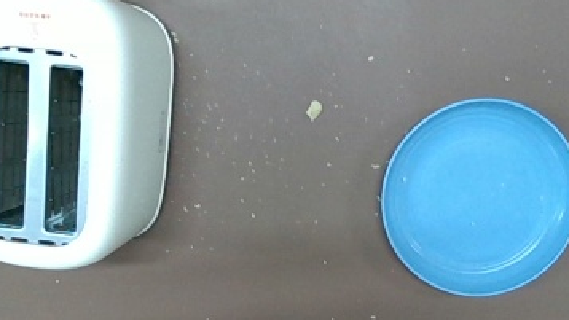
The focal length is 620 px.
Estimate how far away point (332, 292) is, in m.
0.649
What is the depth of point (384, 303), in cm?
65.0
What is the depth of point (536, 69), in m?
0.606
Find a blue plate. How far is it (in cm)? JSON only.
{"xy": [482, 191], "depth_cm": 62.3}
